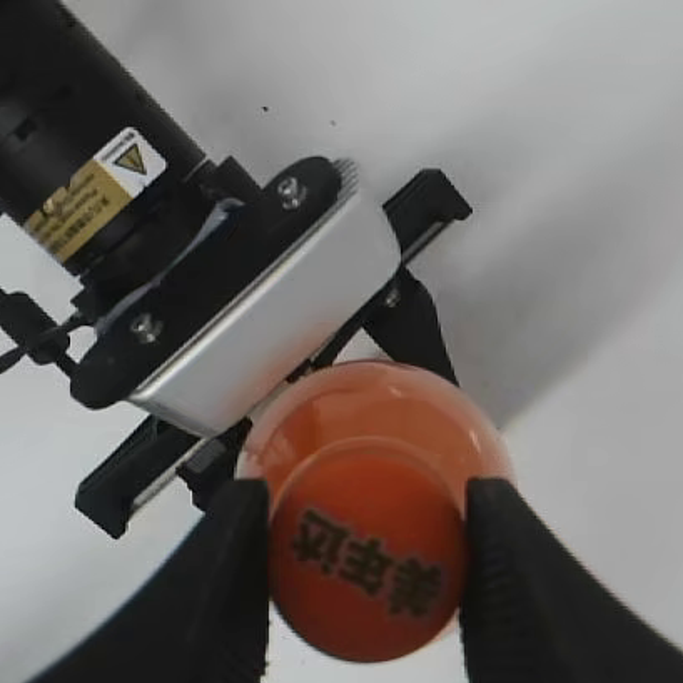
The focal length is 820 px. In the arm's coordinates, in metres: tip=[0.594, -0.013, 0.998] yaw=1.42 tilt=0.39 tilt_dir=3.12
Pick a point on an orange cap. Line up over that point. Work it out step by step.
Orange cap: pixel (369, 558)
Spot straight below the gripper: (370, 542)
Gap right in the picture ≈ 0.001 m
Gap up in the picture ≈ 0.001 m
Picture right, in the arm's axes = (cos(yaw), sin(yaw)) = (cos(1.42), sin(1.42)) = (0.150, 0.989)
Picture up, in the arm's axes = (-sin(yaw), cos(yaw)) = (-0.989, 0.150)
Move = gap right * picture right + gap up * picture up = 0.001 * (0.150, 0.989) + 0.001 * (-0.989, 0.150) = (-0.001, 0.001) m
Goal = tip + move = (0.594, -0.013) + (-0.001, 0.001) = (0.593, -0.012) m
Length of the move = sqrt((-0.001)^2 + 0.001^2) = 0.001 m
Already lined up (within 0.02 m)? 0.001 < 0.02, so yes
